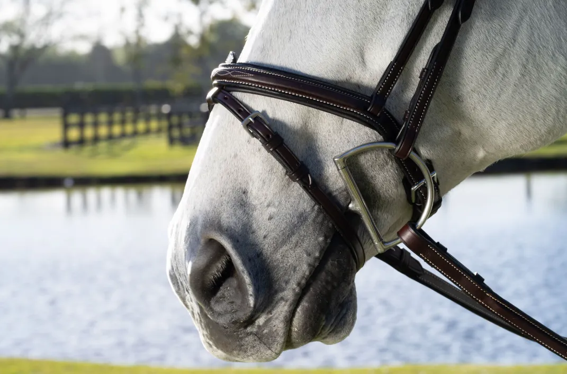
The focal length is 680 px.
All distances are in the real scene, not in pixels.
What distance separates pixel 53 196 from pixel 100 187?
1.18 m

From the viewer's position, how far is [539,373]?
388 cm

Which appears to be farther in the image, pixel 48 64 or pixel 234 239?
pixel 48 64

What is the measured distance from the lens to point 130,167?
17.4m

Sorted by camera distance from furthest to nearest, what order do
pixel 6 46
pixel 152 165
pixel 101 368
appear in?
1. pixel 6 46
2. pixel 152 165
3. pixel 101 368

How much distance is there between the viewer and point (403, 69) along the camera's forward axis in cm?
122

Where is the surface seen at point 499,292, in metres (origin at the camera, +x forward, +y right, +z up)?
(6.42, 2.05, -1.00)

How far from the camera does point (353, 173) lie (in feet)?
4.17

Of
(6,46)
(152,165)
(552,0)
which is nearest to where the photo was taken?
(552,0)

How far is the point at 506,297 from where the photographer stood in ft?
20.5

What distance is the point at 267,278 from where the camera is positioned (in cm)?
127

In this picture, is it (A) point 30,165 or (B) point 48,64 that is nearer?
(A) point 30,165

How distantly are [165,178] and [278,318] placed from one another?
46.0ft

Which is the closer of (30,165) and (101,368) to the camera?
(101,368)

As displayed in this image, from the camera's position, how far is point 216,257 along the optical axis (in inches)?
49.3

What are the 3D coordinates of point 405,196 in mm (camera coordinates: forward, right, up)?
(1314, 236, -19)

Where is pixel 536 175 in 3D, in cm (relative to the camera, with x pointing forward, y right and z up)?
(1386, 518, 24)

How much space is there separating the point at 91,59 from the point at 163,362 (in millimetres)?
48633

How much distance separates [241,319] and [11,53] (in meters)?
45.8

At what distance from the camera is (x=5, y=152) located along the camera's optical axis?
22.8m

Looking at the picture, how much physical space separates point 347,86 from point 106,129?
29.7 meters

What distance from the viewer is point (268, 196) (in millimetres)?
1261

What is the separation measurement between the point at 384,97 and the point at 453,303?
17.5 ft
